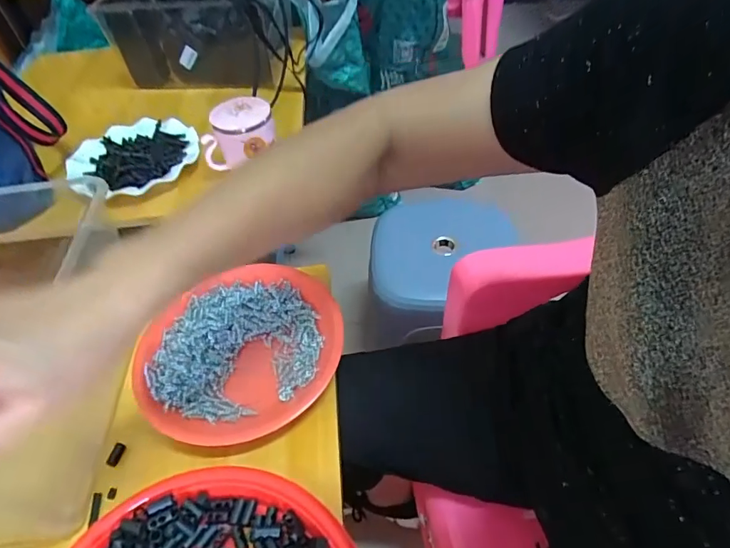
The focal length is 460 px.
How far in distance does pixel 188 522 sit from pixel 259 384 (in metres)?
0.126

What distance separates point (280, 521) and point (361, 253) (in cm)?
83.0

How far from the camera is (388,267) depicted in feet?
2.819

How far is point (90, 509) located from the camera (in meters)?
0.374

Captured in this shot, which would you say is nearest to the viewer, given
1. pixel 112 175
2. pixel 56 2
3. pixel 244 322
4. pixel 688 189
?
pixel 688 189

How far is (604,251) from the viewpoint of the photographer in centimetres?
27.6

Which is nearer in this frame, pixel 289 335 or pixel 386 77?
pixel 289 335

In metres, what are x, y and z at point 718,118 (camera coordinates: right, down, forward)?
(0.157, -0.069, 0.204)

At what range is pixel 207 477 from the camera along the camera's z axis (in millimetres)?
359

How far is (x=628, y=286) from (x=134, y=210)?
598 mm

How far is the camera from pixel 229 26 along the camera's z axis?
890 mm

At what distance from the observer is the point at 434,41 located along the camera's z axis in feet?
3.535

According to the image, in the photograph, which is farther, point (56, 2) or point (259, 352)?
point (56, 2)

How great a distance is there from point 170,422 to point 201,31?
2.749 ft

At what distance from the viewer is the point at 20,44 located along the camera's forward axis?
3.798ft

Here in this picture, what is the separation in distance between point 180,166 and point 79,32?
84.7cm

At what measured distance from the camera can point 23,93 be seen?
2.240 feet

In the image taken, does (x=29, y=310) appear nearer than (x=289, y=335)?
Yes

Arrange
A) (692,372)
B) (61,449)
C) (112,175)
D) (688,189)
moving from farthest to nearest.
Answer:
(112,175) > (61,449) > (692,372) > (688,189)

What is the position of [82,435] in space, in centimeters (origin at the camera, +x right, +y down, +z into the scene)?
(-24.2, 13.8, 39.3)

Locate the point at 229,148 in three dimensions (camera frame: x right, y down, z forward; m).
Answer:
(-0.181, -0.168, 0.611)

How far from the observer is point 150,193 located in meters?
0.639

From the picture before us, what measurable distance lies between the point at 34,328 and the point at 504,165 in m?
0.304
